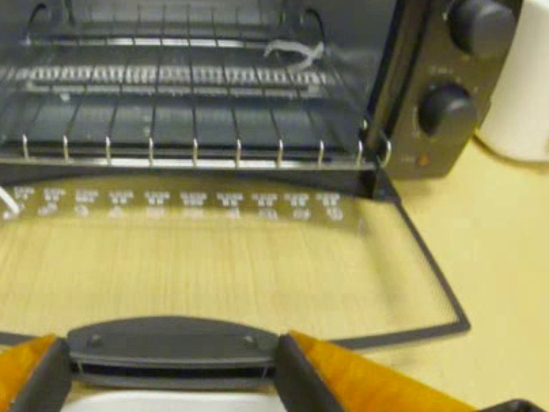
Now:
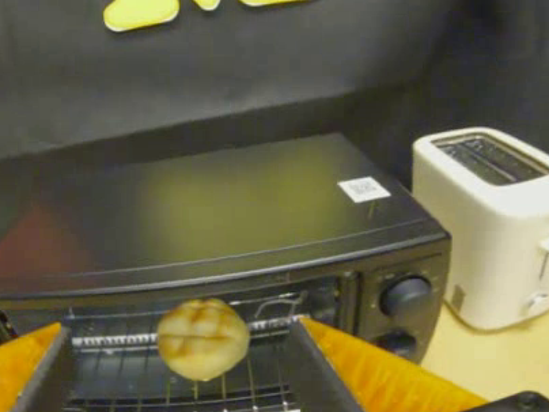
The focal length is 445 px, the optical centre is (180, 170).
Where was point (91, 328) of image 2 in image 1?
[52, 56]
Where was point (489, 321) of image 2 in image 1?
[515, 149]
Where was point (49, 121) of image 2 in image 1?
out of view
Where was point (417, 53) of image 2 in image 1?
out of view
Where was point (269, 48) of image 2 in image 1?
out of view
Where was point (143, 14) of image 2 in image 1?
out of view
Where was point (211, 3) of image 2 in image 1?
out of view
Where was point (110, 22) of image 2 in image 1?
out of view
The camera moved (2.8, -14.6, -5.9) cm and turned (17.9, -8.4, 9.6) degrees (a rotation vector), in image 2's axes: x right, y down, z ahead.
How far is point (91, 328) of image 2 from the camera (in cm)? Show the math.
Match in image 1: (52, 56)
Lens distortion: too large to triangulate
Estimated depth ~ 39.9 cm
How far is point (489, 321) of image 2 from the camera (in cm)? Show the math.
Match in image 1: (515, 149)
Lens distortion: too large to triangulate
Estimated depth ~ 31.1 cm
